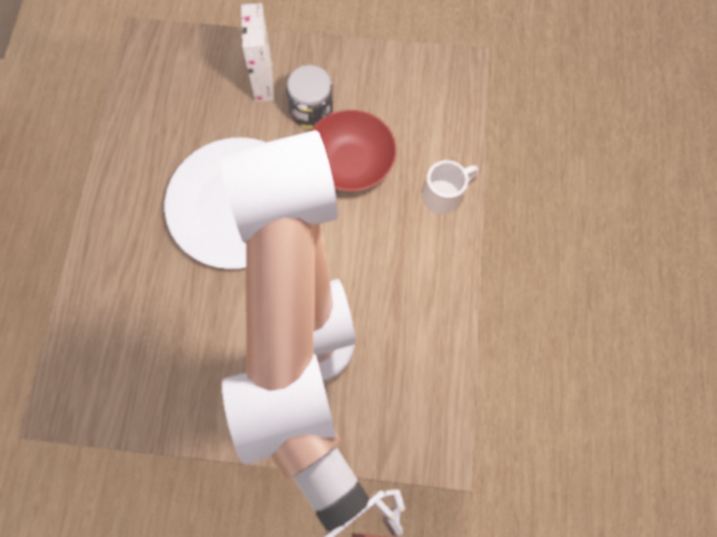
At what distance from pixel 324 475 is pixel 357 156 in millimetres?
697

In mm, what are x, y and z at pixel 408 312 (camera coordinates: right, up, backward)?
(90, -81, -1155)

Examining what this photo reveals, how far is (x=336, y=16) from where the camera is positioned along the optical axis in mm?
2203

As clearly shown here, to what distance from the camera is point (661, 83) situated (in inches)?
84.46

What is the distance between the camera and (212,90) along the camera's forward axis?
1290 mm

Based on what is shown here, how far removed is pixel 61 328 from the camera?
3.704ft

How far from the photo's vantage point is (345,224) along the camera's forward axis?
120.5 cm

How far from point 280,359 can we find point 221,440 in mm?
438

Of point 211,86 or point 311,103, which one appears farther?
point 211,86

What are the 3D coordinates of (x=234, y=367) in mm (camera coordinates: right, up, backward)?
(-221, -176, -1115)

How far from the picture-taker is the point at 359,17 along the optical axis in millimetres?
2203

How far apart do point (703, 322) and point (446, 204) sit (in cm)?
114.6

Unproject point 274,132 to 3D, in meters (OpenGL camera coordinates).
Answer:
(-0.168, 0.272, -1.263)

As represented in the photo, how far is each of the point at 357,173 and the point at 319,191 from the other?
1.832 feet

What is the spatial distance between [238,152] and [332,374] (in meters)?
0.502

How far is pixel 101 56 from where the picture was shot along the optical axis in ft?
6.995

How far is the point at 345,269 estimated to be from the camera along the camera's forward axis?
117.7 centimetres

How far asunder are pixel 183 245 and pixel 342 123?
38.8 cm

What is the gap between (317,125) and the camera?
1.213 m
